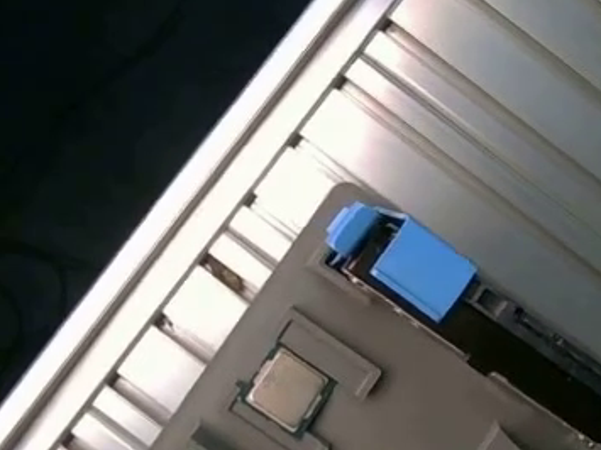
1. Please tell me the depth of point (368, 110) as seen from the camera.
Approximately 36.1 cm.
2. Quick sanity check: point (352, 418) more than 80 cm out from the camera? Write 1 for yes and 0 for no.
0
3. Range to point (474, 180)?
Approximately 35.3 cm.
